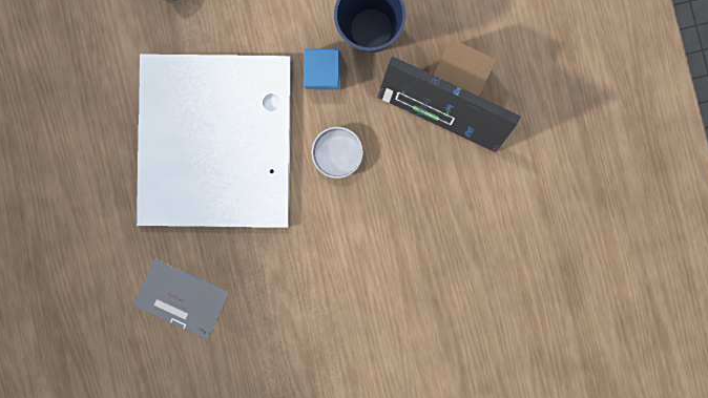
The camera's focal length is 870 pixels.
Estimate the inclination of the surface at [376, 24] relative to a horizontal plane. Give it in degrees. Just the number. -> 0
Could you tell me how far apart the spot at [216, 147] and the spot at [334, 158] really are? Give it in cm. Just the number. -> 12
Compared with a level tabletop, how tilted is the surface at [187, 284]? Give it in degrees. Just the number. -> 0
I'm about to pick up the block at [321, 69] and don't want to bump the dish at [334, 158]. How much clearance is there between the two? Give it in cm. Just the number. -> 4
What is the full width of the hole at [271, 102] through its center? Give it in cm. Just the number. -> 2
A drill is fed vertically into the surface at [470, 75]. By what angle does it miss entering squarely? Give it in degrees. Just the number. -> 0
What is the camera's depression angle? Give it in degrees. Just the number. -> 88
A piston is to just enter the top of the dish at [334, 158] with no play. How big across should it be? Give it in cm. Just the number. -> 5
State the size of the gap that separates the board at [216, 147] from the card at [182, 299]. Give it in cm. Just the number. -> 4
